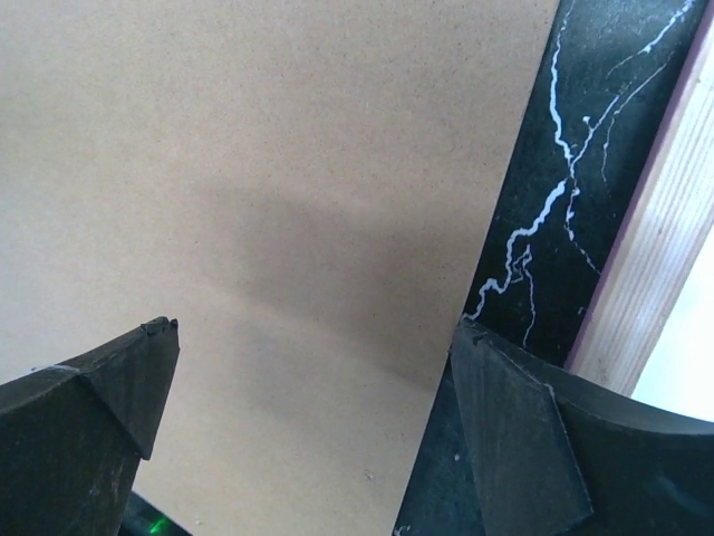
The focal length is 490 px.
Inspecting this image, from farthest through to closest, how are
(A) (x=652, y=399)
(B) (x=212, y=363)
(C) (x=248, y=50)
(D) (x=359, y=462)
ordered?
(B) (x=212, y=363)
(D) (x=359, y=462)
(C) (x=248, y=50)
(A) (x=652, y=399)

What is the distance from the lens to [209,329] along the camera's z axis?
210mm

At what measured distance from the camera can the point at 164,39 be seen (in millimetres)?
172

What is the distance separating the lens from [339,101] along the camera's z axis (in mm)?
150

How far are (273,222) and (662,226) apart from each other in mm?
118

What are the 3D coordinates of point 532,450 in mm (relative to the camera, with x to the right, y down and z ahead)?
(32, 34, 90)

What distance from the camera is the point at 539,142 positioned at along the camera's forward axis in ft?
0.429

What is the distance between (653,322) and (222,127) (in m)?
0.148

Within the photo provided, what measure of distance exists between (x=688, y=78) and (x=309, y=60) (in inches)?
3.93

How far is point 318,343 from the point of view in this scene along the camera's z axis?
18.4 cm

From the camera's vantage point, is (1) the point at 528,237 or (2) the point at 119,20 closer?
(1) the point at 528,237

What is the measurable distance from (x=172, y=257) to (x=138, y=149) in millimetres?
47

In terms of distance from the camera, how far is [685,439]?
5.3 cm

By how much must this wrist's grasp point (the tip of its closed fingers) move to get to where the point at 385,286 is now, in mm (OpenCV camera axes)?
(24, -13, 15)

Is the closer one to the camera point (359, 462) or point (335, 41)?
point (335, 41)

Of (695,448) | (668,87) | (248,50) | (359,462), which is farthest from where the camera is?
(359,462)

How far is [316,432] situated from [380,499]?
0.121ft

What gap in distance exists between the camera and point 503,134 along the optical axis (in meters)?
0.133

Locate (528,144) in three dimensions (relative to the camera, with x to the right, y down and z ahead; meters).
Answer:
(0.046, -0.033, 0.132)

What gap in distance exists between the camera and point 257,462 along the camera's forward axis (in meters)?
0.224

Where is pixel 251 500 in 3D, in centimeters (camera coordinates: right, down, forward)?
(-5.2, 11.5, 23.4)

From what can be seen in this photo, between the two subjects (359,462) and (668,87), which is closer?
(668,87)

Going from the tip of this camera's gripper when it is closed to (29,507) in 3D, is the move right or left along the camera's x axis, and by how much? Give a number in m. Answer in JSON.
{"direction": "left", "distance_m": 0.038}

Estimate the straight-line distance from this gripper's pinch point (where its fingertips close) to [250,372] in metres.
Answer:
0.071

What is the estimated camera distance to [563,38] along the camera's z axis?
12.1cm

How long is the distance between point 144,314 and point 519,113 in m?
0.187

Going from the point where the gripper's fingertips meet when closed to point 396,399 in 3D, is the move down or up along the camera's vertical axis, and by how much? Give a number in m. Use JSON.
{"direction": "down", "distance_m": 0.028}
